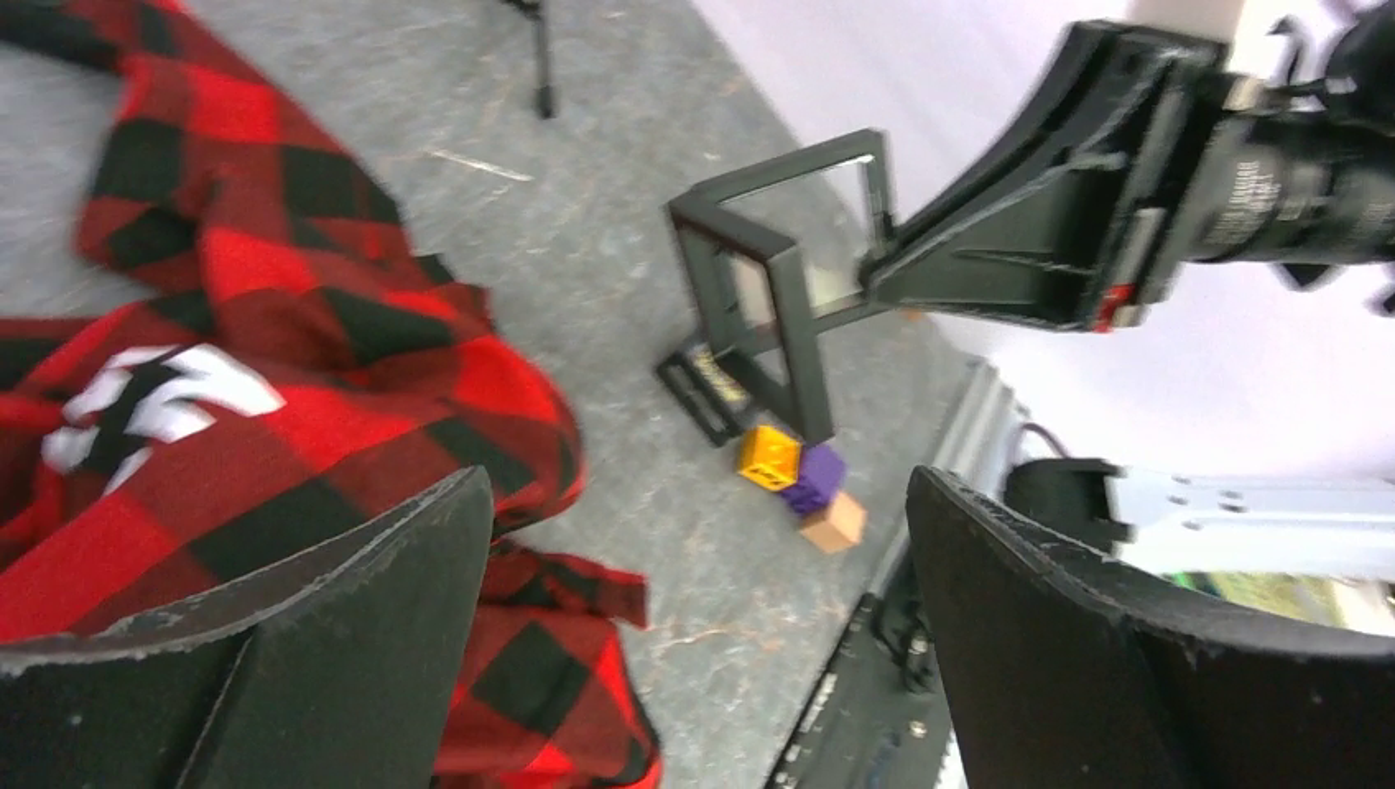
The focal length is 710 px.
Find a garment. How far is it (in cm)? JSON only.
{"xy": [229, 415], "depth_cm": 19.3}
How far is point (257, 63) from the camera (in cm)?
38.1
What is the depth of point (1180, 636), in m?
0.066
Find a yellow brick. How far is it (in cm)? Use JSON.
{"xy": [767, 464], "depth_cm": 47.2}
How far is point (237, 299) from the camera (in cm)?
24.7
